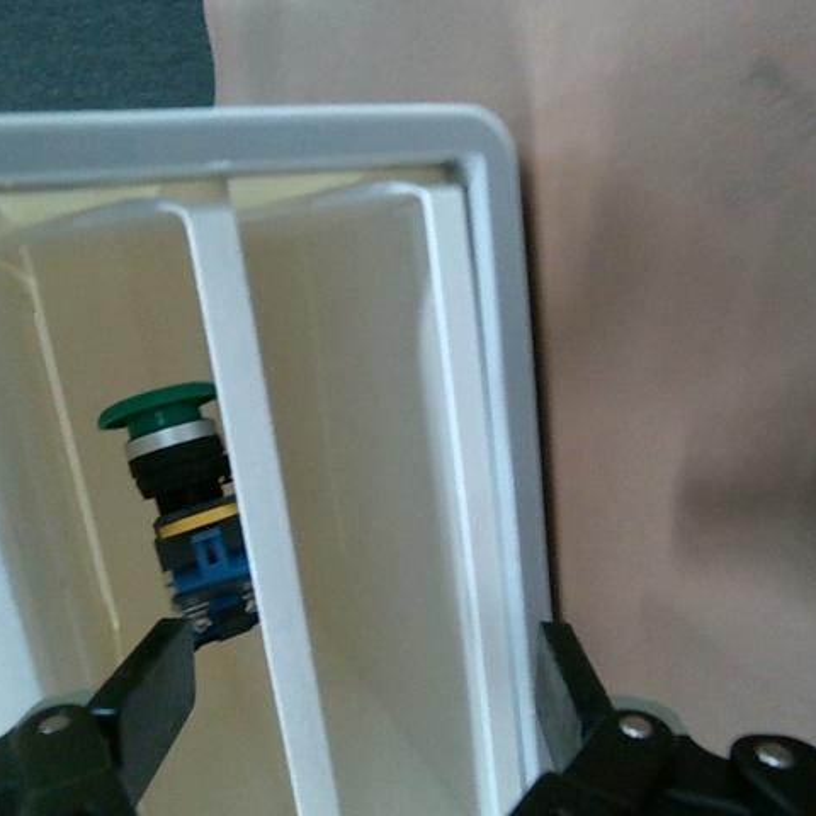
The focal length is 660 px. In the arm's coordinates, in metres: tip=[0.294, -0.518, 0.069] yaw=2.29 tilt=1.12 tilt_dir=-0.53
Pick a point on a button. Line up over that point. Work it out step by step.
Button: pixel (181, 502)
Spot straight below the gripper: (602, 575)
Offset right in the picture ≈ -0.064 m
Offset up in the picture ≈ 0.023 m
Picture right, in the arm's axes = (cos(yaw), sin(yaw)) = (cos(2.29), sin(2.29)) = (-0.659, 0.752)
Picture up, in the arm's axes = (-sin(yaw), cos(yaw)) = (-0.752, -0.659)
Move = offset right · picture right + offset up · picture up = -0.064 · (-0.659, 0.752) + 0.023 · (-0.752, -0.659) = (0.025, -0.063) m
New position = tip + move = (0.294, -0.518) + (0.025, -0.063) = (0.319, -0.581) m
Length of the move = √(0.025² + (-0.063)²) = 0.068 m
Lined up already (within 0.02 m)? 0.068 ≥ 0.02, so no
